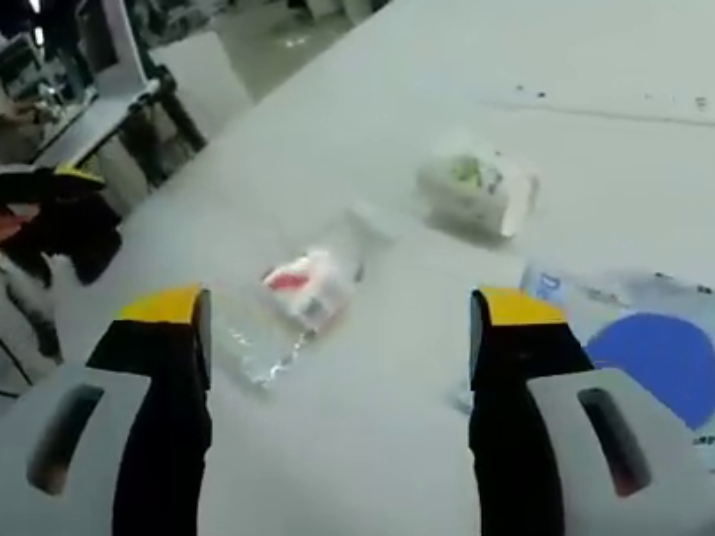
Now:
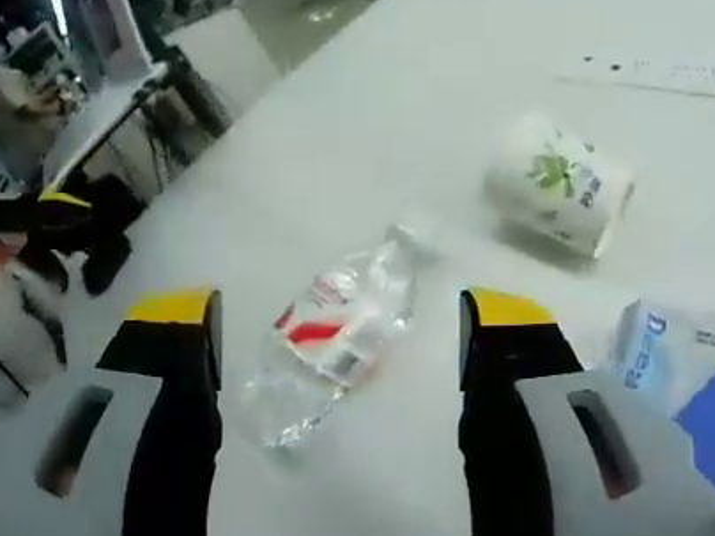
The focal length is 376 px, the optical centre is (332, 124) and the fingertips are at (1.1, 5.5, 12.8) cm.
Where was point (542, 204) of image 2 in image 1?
[460, 194]
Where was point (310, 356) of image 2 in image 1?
[283, 301]
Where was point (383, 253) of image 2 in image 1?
[337, 236]
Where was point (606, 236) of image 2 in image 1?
[511, 217]
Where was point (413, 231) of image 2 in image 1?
[362, 216]
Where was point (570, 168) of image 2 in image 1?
[481, 167]
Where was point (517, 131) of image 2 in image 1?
[444, 141]
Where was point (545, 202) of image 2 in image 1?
[463, 193]
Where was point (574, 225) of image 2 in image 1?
[484, 209]
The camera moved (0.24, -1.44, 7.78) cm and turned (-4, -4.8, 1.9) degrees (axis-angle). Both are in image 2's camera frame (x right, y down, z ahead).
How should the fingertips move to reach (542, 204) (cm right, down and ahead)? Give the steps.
In image 1: (460, 194)
Lens distortion: too large to triangulate
Estimated depth ≈ 18.0 cm
Right of the camera ≈ 11.5 cm
Down from the camera ≈ 4.4 cm
Offset = (right, down, depth) - fingertips = (11.5, 4.4, 18.0) - (1.1, 5.5, 12.8) = (10.4, -1.1, 5.2) cm
Would the fingertips close on that exact spot? no
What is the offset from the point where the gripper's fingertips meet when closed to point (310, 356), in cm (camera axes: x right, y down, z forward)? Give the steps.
In image 1: (283, 301)
Lens distortion: too large to triangulate
Estimated depth ≈ 16.8 cm
Right of the camera ≈ -1.2 cm
Down from the camera ≈ 12.1 cm
Offset = (right, down, depth) - fingertips = (-1.2, 12.1, 16.8) - (1.1, 5.5, 12.8) = (-2.3, 6.6, 4.0) cm
Would the fingertips close on that exact spot? no
